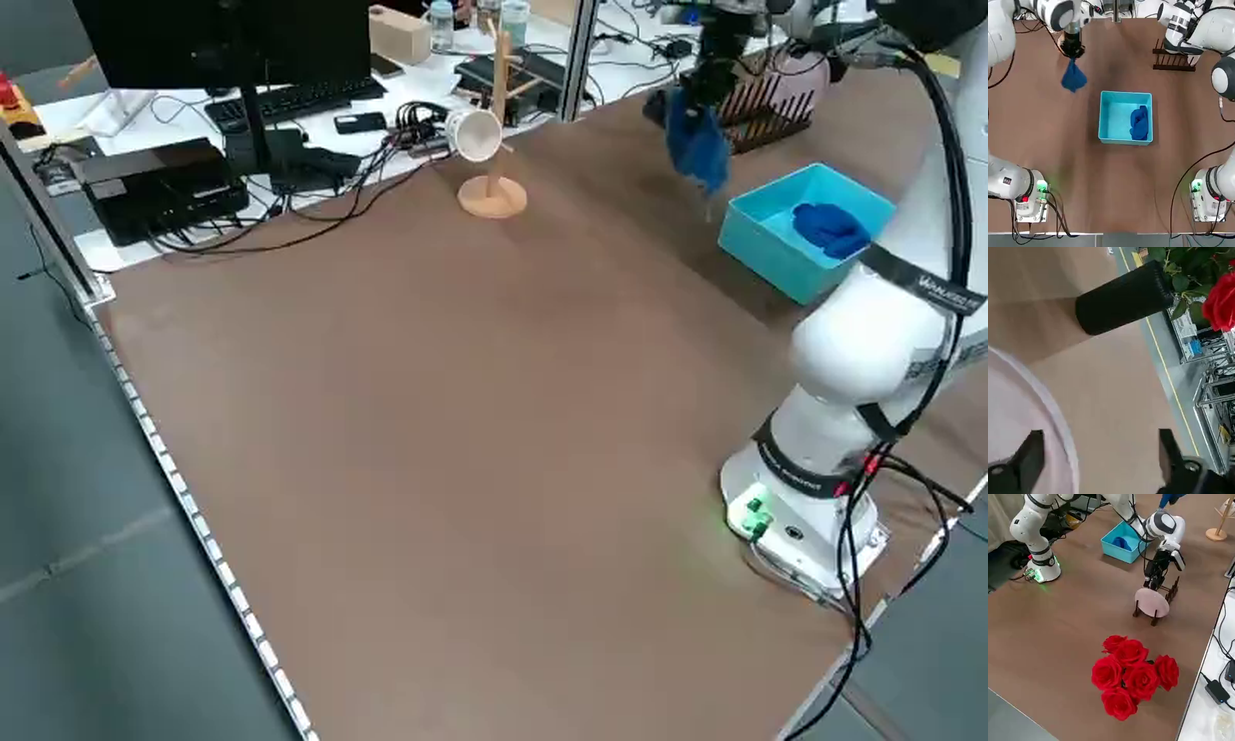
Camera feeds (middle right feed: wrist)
A ruler laid along the black vase seen at <1124, 298> would read about 20.6 centimetres.
Measured from the camera, the black vase seen at <1124, 298> is 49.6 centimetres away.
Side to side, the width of the black vase seen at <1124, 298> is about 9.2 centimetres.
